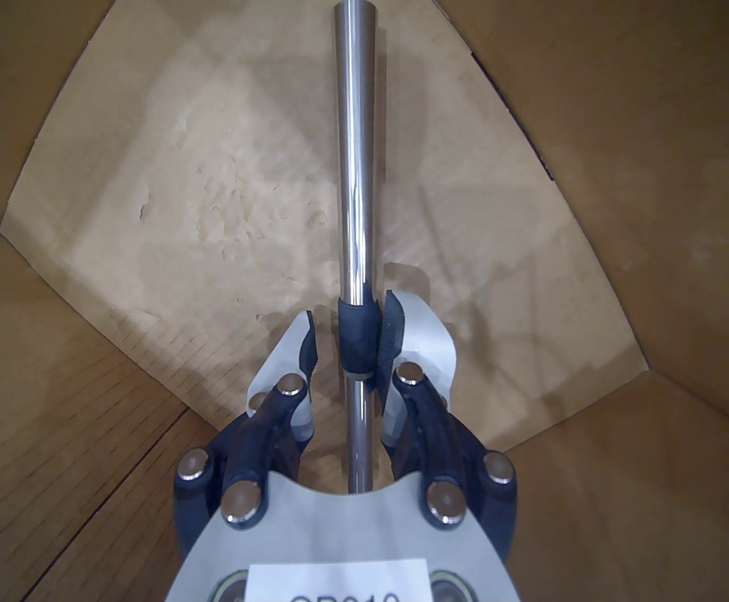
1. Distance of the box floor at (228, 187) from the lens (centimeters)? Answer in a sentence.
In camera coordinates, the box floor at (228, 187) has a depth of 12.7cm.
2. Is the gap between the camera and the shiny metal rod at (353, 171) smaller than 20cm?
yes
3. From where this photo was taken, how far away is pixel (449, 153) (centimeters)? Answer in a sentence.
In this image, the depth of pixel (449, 153) is roughly 11.8cm.
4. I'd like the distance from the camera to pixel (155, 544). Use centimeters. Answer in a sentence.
The camera's distance to pixel (155, 544) comes out to 11.4cm.
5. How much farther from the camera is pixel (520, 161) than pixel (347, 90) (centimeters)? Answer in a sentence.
Subtracting the depth of pixel (347, 90) from that of pixel (520, 161) gives 2.6cm.
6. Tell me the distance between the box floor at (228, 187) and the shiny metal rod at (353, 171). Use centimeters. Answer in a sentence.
The segment joining the box floor at (228, 187) and the shiny metal rod at (353, 171) has a length of 6.6cm.
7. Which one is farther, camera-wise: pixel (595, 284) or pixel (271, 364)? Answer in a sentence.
Of pixel (595, 284) and pixel (271, 364), the more distant from the viewpoint is pixel (595, 284).
